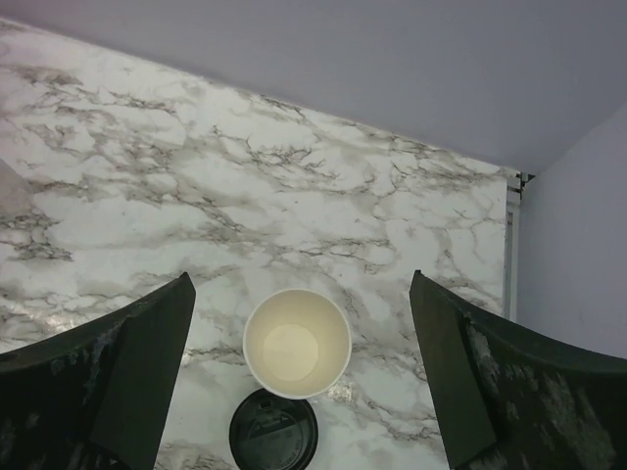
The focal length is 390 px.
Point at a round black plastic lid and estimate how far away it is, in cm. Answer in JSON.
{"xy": [272, 433], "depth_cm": 40.6}
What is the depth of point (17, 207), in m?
0.47
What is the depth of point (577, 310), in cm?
46.1
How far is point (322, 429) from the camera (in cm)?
43.5
